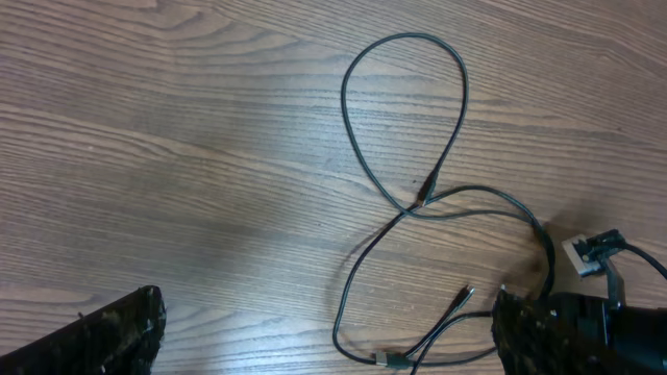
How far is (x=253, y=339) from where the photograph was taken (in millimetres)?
361

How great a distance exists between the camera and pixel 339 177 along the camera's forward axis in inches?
14.07

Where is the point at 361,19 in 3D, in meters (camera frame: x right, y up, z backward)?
(0.027, 0.172, -0.342)

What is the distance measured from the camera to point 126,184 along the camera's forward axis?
0.32 m

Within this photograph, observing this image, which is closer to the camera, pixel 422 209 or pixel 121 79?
pixel 121 79

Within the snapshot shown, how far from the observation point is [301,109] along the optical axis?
342 mm

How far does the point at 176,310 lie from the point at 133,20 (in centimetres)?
28.1

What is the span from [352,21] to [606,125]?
1.104 ft

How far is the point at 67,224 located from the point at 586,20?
0.60m

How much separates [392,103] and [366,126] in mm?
37

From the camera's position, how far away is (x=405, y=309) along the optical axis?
1.282ft

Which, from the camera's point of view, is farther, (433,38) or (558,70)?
(558,70)

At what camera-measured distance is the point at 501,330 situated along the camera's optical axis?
9.1 centimetres

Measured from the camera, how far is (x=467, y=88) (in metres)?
0.37

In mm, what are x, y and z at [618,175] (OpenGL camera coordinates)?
(360, 16, -424)

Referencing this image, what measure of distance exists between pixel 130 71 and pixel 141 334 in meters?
0.30

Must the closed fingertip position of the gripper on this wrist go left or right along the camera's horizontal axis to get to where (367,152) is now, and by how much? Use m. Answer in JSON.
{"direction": "right", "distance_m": 0.035}

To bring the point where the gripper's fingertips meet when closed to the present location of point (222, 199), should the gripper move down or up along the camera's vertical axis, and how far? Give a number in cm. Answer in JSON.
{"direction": "up", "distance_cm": 2.3}

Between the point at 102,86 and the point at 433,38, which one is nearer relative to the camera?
the point at 102,86

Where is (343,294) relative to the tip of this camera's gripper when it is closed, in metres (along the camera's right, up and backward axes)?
(0.010, -0.083, -0.277)

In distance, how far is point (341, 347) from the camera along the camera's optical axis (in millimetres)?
381

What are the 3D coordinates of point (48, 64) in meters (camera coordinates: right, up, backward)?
(-0.254, 0.110, -0.297)

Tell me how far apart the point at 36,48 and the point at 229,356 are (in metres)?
0.34

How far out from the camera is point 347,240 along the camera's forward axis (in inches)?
14.46

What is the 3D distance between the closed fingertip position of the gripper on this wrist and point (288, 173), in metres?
0.26
